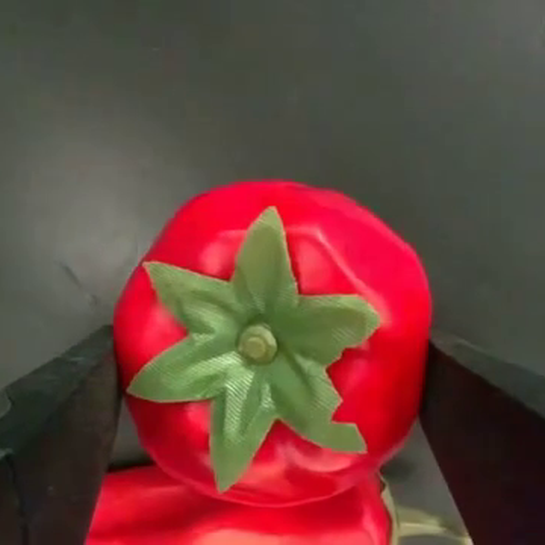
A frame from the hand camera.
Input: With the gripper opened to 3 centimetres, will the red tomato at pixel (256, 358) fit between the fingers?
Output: nope
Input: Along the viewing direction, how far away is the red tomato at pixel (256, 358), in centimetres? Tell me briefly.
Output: I'd estimate 8.8 centimetres.
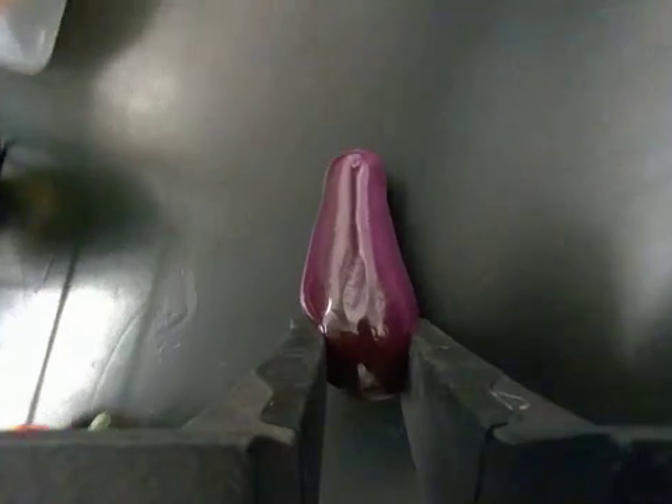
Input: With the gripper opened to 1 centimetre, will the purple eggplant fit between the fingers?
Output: nope
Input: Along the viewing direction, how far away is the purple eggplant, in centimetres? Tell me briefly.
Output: I'd estimate 9.6 centimetres.
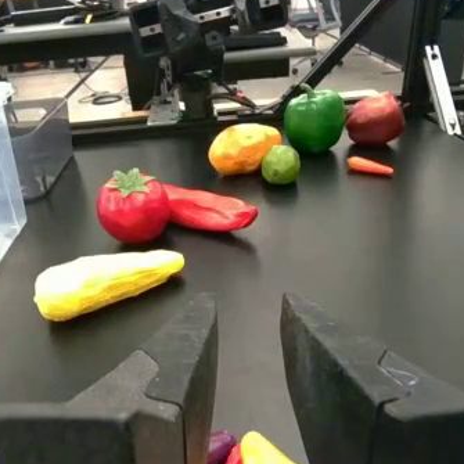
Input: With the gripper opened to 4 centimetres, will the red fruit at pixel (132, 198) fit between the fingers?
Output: nope
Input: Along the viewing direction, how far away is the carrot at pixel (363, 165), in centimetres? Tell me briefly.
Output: I'd estimate 55.1 centimetres.
